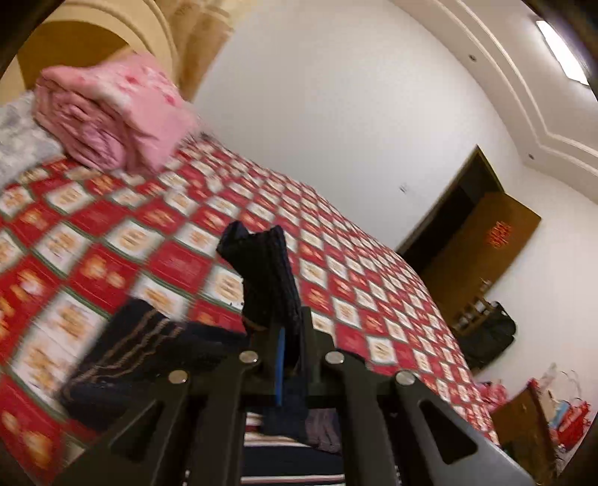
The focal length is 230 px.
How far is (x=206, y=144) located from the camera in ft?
3.041

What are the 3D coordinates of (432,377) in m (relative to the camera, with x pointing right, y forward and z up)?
(0.413, 0.513, -0.360)

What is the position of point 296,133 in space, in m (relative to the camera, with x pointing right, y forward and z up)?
(0.033, 1.694, 1.004)

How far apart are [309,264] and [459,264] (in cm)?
267.6

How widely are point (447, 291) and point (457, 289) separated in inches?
5.71

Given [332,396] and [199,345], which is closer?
[332,396]

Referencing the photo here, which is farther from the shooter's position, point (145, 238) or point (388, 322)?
point (388, 322)

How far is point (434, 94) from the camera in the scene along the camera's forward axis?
4.789 ft

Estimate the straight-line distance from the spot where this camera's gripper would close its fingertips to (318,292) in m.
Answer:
0.415

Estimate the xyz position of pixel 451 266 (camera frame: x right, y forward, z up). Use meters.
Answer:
(2.047, 2.437, -0.141)

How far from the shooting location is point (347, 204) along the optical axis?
211.9cm

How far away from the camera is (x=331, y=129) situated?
1.701m

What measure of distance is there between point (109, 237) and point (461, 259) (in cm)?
318.1

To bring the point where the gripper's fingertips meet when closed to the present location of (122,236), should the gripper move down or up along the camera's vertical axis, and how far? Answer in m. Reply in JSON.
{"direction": "up", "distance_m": 0.067}

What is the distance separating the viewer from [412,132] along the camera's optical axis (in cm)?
171.6

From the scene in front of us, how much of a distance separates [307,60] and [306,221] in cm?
148.3

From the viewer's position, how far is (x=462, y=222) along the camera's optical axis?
262.8 cm

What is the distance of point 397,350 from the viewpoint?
52.4 cm

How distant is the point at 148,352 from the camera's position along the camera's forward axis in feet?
0.640

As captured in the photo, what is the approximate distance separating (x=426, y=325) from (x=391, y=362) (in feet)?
1.421

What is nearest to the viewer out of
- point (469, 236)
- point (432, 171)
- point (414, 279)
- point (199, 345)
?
point (199, 345)

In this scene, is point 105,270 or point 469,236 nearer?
point 105,270

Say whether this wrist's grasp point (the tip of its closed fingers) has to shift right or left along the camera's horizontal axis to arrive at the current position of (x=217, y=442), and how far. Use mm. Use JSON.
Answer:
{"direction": "left", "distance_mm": 18}

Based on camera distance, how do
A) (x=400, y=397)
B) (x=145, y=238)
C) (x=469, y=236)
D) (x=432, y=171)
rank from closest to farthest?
(x=400, y=397)
(x=145, y=238)
(x=432, y=171)
(x=469, y=236)

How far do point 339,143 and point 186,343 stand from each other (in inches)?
77.03

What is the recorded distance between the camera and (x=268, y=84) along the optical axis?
140.9 centimetres

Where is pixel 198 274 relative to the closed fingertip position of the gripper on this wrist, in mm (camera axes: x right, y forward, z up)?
(-156, 227, 3)
